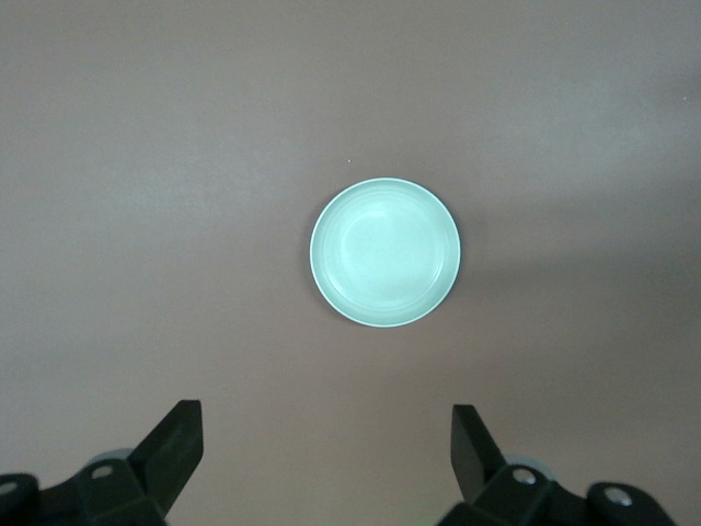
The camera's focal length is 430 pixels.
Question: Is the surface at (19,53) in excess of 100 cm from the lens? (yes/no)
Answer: no

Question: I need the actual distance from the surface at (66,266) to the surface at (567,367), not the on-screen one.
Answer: Roughly 66.6 cm.

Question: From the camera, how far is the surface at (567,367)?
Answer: It's roughly 55.1 cm from the lens.

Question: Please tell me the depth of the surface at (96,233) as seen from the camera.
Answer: It's roughly 54.1 cm from the lens.

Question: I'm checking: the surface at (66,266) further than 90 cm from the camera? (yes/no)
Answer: no

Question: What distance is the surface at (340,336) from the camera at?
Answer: It's roughly 55.5 cm from the lens.

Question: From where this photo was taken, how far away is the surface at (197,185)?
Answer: The surface at (197,185) sits about 52.6 cm away.

